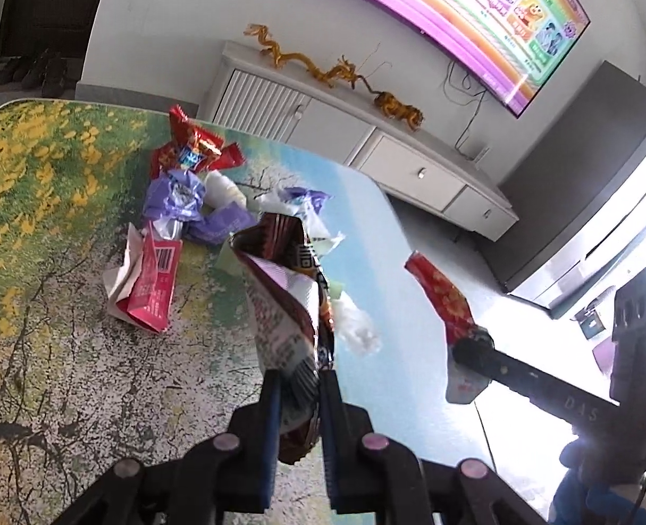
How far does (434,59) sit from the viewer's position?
1264mm

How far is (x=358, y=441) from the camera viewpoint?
80 millimetres

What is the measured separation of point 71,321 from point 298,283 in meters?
0.156

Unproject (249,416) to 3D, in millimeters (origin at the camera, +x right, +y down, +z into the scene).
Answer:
(-22, 46, 88)

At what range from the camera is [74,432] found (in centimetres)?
12.1

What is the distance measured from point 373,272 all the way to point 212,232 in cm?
18.3

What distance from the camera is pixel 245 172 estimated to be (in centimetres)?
35.9

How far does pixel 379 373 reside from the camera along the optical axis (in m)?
0.264

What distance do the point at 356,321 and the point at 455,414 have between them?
0.507 ft

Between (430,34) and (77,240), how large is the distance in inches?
58.03

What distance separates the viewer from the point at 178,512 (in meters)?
0.047

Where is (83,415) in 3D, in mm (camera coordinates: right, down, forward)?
(-133, 82, 131)

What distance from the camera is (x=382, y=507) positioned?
2.30 inches

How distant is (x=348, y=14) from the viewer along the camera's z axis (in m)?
1.045

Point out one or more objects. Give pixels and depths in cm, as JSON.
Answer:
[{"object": "dark brown snack bag", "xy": [287, 297], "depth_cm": 12.1}]

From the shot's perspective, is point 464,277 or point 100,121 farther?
point 464,277

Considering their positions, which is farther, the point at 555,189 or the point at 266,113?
the point at 555,189

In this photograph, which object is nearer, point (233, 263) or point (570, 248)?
point (233, 263)
